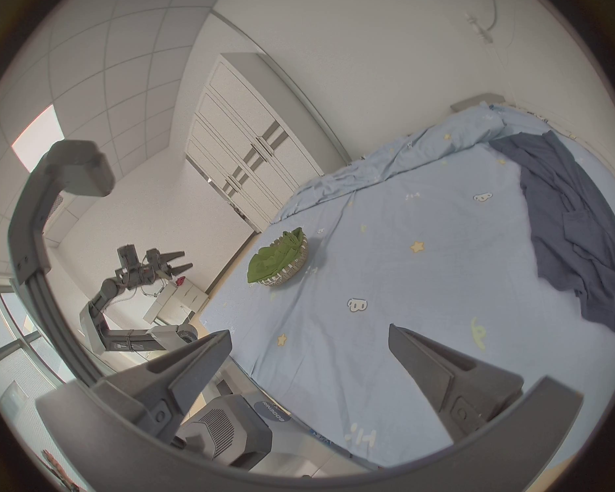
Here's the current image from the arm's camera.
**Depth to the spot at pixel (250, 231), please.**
~3.80 m

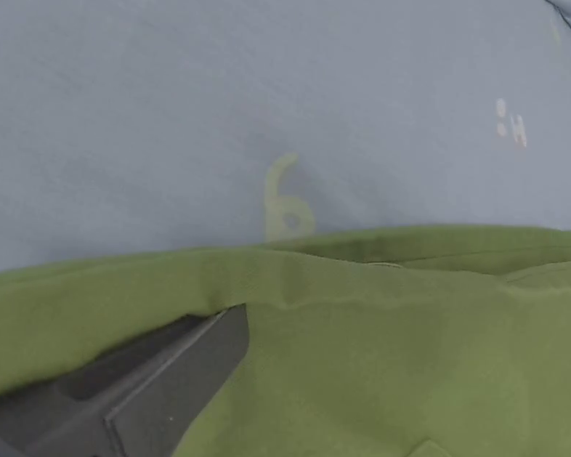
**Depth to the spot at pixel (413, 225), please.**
~0.18 m

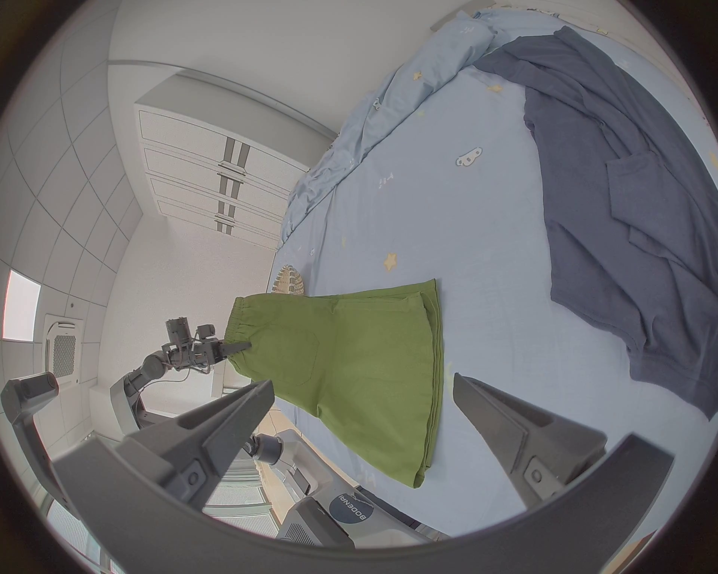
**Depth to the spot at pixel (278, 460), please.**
~0.41 m

